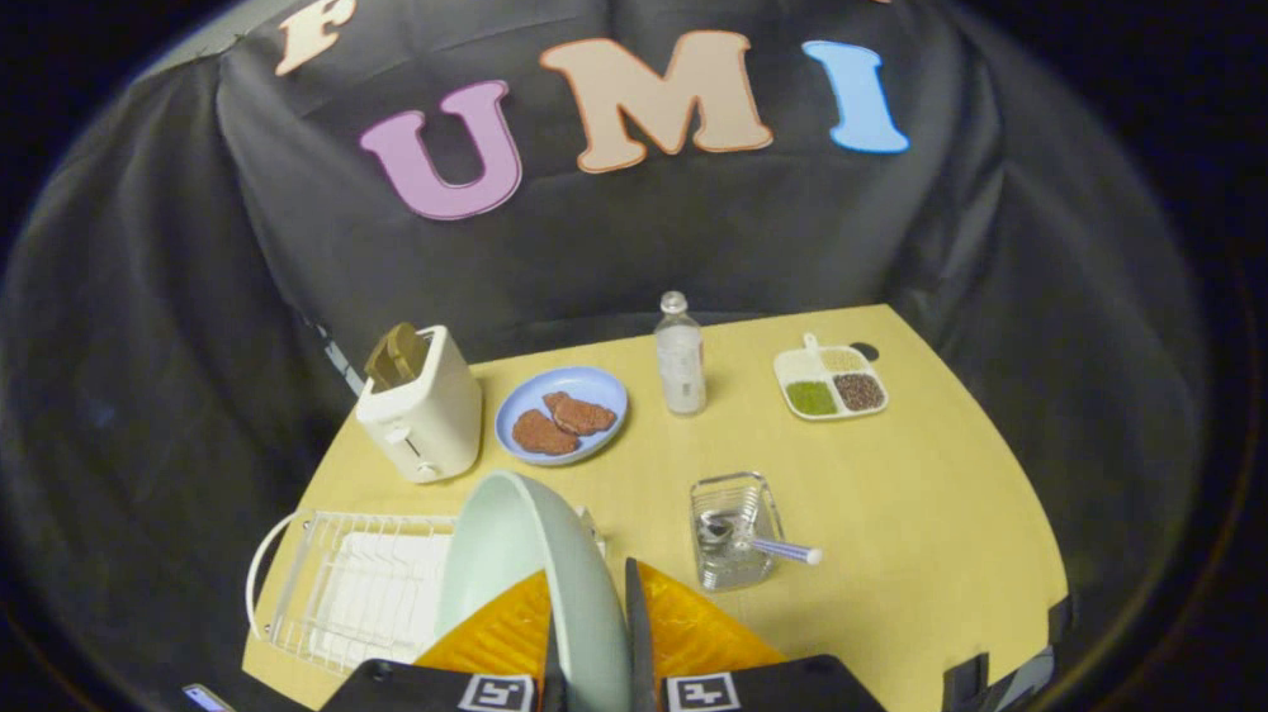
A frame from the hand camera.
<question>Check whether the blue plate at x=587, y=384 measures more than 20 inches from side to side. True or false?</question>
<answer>False</answer>
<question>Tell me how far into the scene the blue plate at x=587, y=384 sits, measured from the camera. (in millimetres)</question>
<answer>The camera is 655 millimetres from the blue plate at x=587, y=384.</answer>
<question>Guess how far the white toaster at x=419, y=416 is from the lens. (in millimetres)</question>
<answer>The camera is 490 millimetres from the white toaster at x=419, y=416.</answer>
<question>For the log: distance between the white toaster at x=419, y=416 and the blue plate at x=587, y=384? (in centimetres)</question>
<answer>Roughly 27.1 centimetres.</answer>
